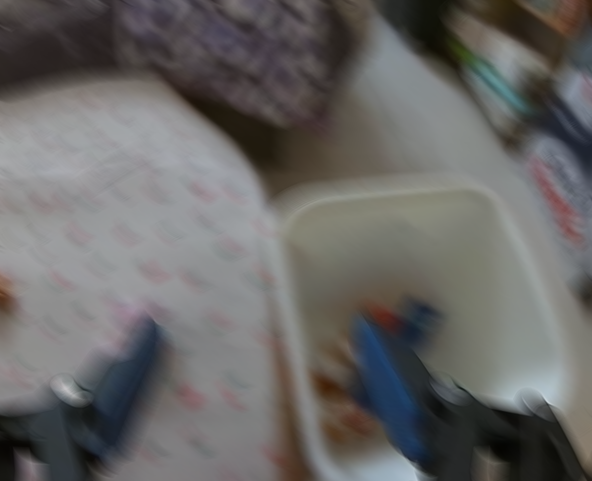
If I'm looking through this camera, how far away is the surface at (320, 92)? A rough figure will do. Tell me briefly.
0.42 m.
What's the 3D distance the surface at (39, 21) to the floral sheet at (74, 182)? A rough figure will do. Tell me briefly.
The distance is about 0.32 m.
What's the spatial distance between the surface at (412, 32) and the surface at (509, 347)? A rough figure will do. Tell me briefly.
I'd say 1.04 m.
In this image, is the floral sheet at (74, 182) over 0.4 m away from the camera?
No
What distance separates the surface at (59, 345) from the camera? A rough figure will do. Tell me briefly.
It's roughly 0.18 m from the lens.
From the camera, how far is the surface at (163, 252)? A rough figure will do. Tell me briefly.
It's roughly 0.22 m from the lens.
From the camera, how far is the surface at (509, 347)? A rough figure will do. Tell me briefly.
That's 0.27 m.
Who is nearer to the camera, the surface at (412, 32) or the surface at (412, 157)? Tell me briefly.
The surface at (412, 157) sits closer.
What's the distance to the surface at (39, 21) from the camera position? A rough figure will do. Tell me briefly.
0.31 m.
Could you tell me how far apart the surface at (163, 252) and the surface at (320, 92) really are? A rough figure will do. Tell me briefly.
roughly 0.32 m
